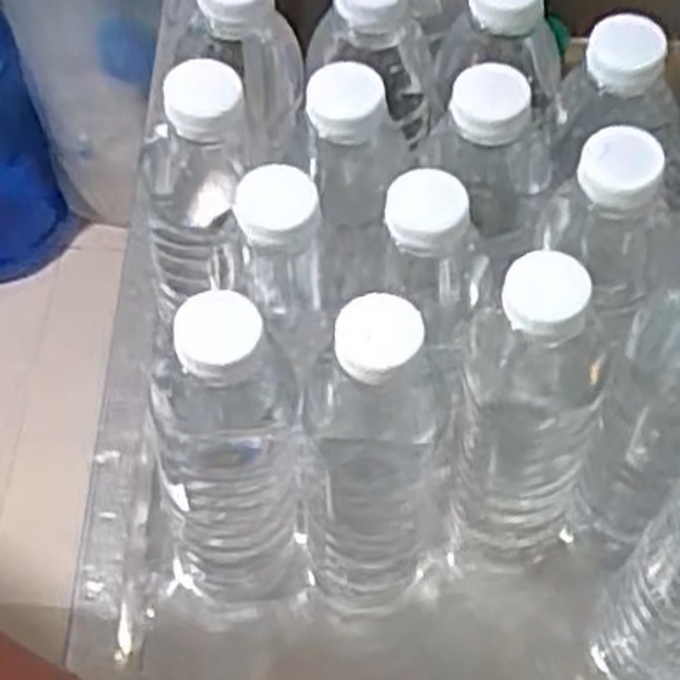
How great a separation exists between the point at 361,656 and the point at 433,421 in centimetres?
13.3

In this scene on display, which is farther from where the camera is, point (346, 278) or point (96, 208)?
point (96, 208)

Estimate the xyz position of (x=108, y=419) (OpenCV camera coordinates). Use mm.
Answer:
(-129, 45, 595)

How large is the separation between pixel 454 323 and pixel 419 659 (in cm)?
18.3

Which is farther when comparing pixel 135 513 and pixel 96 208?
pixel 96 208

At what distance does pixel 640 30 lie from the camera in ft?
1.442

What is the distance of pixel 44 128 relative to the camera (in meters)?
1.610

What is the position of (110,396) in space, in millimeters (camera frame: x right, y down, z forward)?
(-126, 32, 590)

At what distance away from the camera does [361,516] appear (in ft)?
1.701

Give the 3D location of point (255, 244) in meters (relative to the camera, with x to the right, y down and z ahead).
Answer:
(-0.032, -0.035, 0.410)

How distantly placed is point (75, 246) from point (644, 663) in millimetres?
1417

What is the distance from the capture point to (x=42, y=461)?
198.5cm

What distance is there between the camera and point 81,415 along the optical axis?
195.5 centimetres

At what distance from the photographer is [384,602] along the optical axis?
522 millimetres

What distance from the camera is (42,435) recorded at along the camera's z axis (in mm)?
1963

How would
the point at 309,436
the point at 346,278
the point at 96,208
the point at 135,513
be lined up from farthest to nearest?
the point at 96,208 > the point at 135,513 > the point at 309,436 > the point at 346,278

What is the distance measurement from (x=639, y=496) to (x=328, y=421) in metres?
0.149

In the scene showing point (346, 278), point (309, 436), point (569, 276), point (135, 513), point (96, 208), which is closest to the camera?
point (569, 276)

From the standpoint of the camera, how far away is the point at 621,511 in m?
0.494

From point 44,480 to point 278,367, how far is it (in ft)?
5.398

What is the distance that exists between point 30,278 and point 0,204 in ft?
0.464

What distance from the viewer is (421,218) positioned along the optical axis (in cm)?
40.4

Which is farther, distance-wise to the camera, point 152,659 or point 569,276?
point 152,659
